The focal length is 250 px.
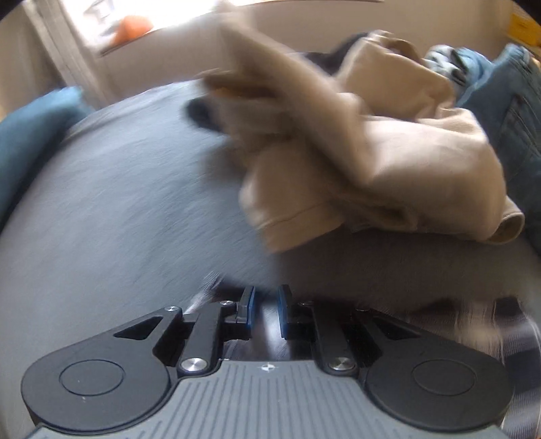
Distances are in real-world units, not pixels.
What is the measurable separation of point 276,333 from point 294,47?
1.180 m

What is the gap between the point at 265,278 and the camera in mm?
172

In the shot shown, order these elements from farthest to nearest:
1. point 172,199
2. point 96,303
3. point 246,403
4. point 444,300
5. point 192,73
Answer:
point 192,73 → point 172,199 → point 96,303 → point 444,300 → point 246,403

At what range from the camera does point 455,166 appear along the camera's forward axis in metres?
0.092

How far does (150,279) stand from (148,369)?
0.155 meters

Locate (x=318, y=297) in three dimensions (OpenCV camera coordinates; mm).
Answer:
(32, 41, 156)

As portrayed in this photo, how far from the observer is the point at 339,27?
0.797 meters

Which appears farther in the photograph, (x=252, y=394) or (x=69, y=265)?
(x=69, y=265)

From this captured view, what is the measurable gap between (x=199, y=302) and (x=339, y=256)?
0.102 meters

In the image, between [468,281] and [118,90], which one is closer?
[468,281]

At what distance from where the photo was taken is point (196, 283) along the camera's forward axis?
17.9 centimetres

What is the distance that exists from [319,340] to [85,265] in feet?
0.830

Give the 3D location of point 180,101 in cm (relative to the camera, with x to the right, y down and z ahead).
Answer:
(-16.3, -24.6, 40.7)

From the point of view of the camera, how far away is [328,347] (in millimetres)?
65

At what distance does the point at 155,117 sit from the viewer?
388 millimetres

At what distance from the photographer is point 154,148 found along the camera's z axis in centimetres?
32.3

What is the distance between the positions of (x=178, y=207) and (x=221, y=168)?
64mm

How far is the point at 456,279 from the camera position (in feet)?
0.470

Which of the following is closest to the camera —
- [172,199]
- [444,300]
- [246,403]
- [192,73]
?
[246,403]

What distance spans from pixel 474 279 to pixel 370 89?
0.158m

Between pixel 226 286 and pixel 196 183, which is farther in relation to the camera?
pixel 196 183

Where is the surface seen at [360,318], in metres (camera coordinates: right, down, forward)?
(0.032, 0.030, 0.081)

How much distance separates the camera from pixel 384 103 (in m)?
0.148
